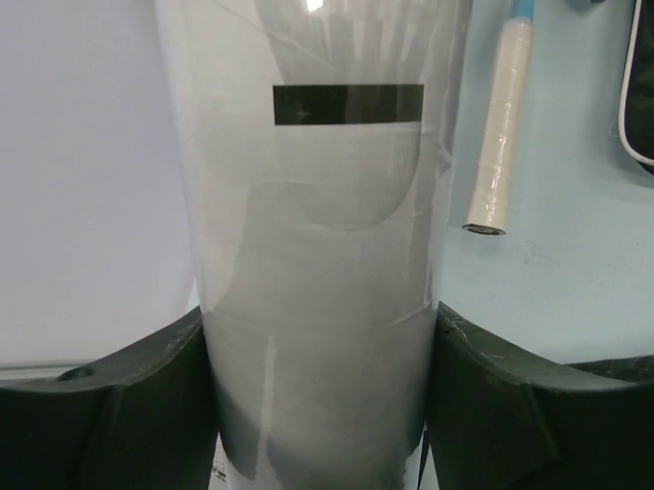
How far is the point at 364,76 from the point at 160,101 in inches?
25.73

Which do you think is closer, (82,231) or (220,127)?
(220,127)

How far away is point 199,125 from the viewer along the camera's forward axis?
0.07 m

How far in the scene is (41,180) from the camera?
0.56m

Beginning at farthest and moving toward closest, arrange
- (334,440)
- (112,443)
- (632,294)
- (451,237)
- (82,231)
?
(82,231) > (451,237) > (632,294) > (334,440) > (112,443)

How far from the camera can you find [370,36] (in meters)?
0.06

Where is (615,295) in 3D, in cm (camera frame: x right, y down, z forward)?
(19.0, 3.2, 26.3)

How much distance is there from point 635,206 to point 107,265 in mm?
694

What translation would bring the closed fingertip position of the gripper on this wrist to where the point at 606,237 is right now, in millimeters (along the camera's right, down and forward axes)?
(191, -25, 121)

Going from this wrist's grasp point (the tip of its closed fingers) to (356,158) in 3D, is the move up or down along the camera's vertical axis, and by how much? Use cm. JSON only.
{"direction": "up", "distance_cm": 3.3}

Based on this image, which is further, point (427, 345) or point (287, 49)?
point (427, 345)

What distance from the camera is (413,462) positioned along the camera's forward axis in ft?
0.38

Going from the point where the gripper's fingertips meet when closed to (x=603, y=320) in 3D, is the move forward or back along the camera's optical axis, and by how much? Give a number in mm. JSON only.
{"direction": "forward", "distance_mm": 116}

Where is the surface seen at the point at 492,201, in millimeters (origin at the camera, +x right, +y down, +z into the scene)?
(115, -33, 284)

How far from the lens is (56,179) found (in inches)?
22.62

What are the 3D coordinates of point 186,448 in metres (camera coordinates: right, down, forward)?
(-0.032, 0.045, 0.089)

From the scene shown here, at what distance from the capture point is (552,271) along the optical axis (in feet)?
0.96

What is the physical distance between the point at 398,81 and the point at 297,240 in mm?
32

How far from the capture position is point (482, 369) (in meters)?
0.08

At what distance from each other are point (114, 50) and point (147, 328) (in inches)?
18.17

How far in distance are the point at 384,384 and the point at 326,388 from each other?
0.54 inches

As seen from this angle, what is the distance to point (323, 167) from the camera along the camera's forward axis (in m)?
0.07

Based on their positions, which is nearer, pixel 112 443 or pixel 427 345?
pixel 112 443

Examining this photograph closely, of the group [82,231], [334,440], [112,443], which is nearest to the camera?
[112,443]

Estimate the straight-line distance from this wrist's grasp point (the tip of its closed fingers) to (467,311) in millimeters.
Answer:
226

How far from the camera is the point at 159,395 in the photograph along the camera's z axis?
76 mm

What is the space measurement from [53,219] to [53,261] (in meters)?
0.07
